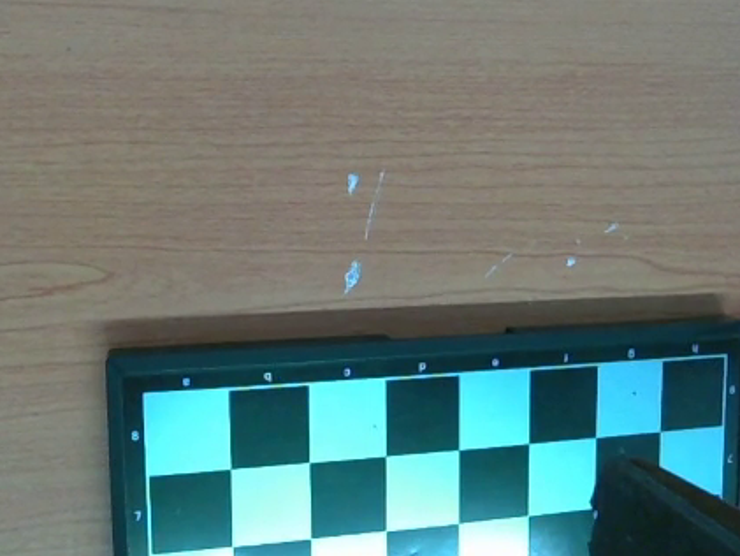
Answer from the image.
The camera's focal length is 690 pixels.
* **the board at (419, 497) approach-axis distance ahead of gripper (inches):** 6
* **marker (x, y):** not visible
